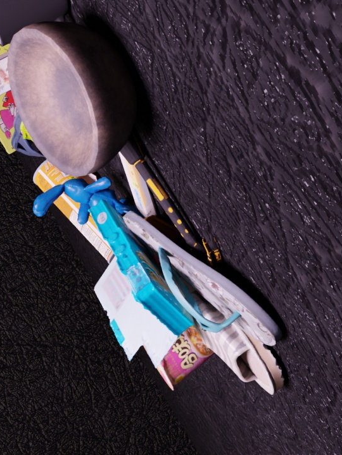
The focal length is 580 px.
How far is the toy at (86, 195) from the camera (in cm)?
91.3
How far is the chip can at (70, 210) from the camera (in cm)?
105.9
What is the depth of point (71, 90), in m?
0.586
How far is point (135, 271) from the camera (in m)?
0.747
